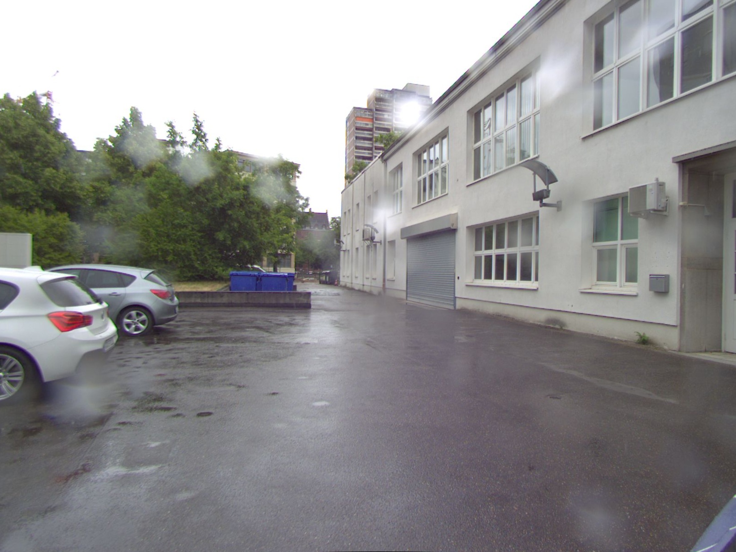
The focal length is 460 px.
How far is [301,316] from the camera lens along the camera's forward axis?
14.3 m

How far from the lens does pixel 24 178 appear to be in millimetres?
32918

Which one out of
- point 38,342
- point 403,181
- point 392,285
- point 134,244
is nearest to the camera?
point 38,342

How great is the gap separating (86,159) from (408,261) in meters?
36.5

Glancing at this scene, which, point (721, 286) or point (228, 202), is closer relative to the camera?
point (721, 286)

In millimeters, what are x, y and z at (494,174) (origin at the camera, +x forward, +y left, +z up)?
(15209, -4273, 3280)

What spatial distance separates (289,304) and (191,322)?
14.0 ft

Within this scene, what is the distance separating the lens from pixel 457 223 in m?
18.1

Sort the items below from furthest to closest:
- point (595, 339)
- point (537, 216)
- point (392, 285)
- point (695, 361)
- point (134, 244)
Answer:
point (392, 285) → point (134, 244) → point (537, 216) → point (595, 339) → point (695, 361)

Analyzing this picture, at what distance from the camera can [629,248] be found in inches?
396

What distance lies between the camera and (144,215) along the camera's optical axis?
2298 centimetres

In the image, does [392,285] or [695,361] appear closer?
[695,361]

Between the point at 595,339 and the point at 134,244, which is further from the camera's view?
the point at 134,244

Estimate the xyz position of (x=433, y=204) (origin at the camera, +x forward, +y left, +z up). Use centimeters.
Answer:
(2072, -299, 317)

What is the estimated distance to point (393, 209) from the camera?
28.3 metres

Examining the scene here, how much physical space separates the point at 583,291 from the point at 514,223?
4681 mm

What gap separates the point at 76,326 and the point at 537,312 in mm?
11138

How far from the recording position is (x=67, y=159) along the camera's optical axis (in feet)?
115

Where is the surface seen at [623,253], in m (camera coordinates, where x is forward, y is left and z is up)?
(10.14, -5.79, 0.48)

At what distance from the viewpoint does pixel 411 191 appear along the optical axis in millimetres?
23671

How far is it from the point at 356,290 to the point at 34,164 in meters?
24.4

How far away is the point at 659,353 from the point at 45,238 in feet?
81.1

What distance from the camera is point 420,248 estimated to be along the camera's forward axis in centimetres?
2242
